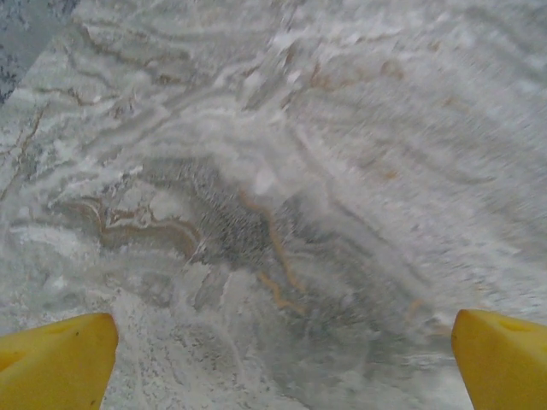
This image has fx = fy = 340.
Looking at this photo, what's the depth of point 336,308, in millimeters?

~153 millimeters

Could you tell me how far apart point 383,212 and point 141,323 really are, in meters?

~0.129 meters

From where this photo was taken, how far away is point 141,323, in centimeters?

~15.5 centimeters

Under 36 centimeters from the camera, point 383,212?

yes

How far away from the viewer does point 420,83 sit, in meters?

~0.202 meters

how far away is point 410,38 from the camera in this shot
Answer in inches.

~8.5 inches

